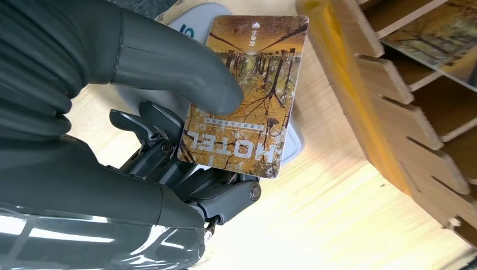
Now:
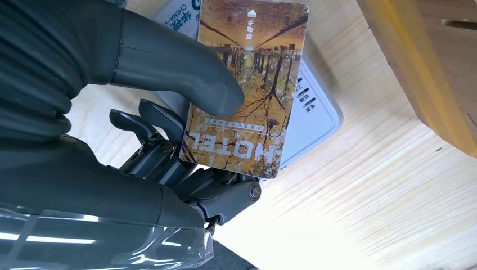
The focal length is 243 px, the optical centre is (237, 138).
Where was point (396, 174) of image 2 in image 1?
[350, 205]
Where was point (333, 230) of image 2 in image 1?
[296, 257]
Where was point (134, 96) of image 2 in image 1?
hidden
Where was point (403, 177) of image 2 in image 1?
[355, 208]
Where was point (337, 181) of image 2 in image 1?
[301, 211]
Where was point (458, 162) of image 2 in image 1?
[397, 197]
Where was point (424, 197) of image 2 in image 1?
[372, 227]
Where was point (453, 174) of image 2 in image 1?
[393, 207]
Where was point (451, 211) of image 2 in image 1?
[393, 239]
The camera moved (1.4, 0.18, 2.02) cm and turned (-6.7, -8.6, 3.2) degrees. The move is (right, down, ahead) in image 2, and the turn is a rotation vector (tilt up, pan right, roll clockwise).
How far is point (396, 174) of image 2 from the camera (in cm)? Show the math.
Match in image 1: (350, 205)
Lens distortion: small
Corrected for the turn = (350, 205) rotated by (6.7, 8.6, -3.2) degrees = (398, 172)
Shift in x = 398 - 396 = 2 px, too small to triangulate
Estimated depth ≈ 21.0 cm
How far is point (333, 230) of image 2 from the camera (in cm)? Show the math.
Match in image 1: (296, 257)
Lens distortion: small
Corrected for the turn = (296, 257) rotated by (6.7, 8.6, -3.2) degrees = (338, 224)
Shift in y = 224 - 230 = -6 px, too small to triangulate
Estimated depth ≈ 24.0 cm
